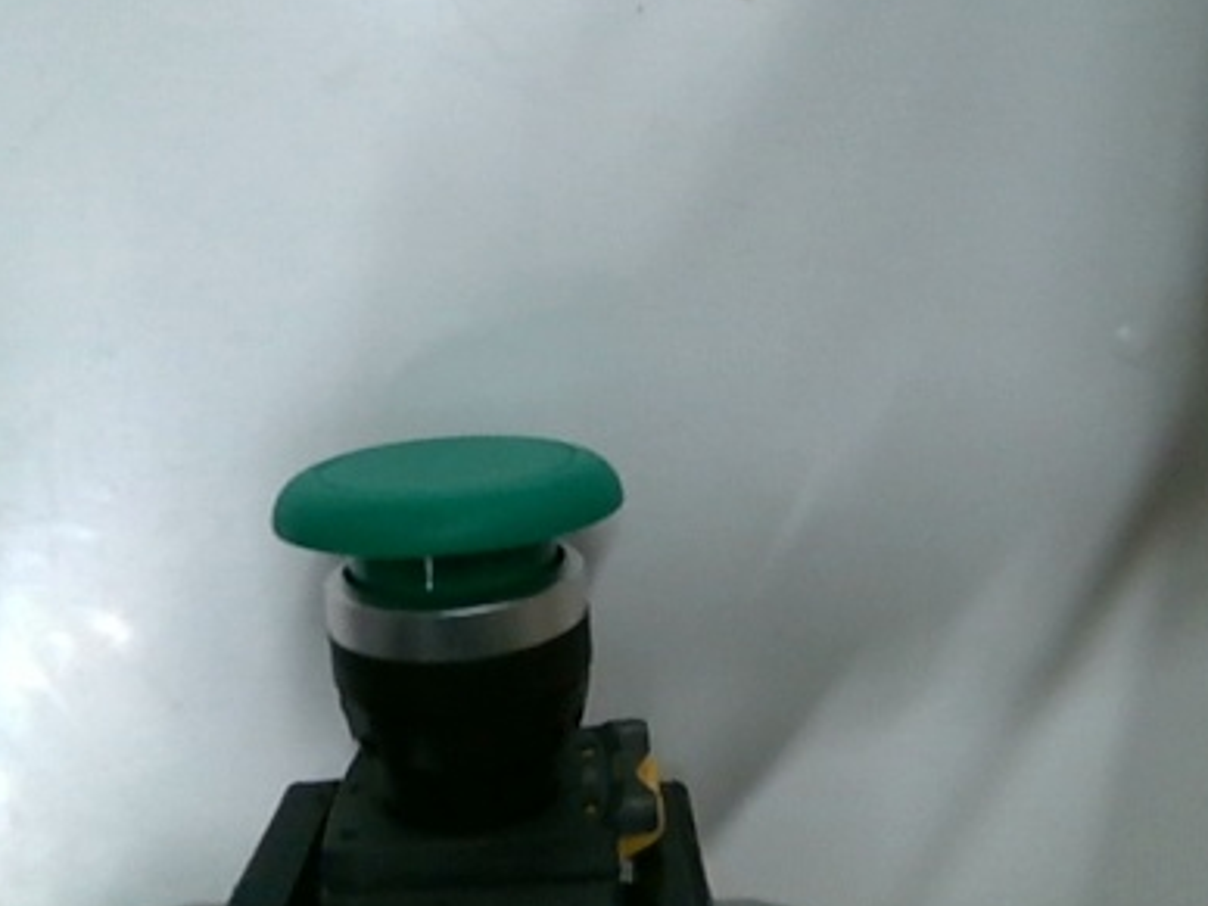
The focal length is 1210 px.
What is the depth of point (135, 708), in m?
0.17
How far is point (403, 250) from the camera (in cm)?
15.7
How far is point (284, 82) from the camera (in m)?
0.15
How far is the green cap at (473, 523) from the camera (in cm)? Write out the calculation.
Physical span ≈ 3.4 cm
Edges: (275, 523), (589, 523)
Span in pixels = 589 - 275 = 314 px
Depth = focal length * physical span / span in pixels = 1210 * 3.4 / 314 = 13.1 cm
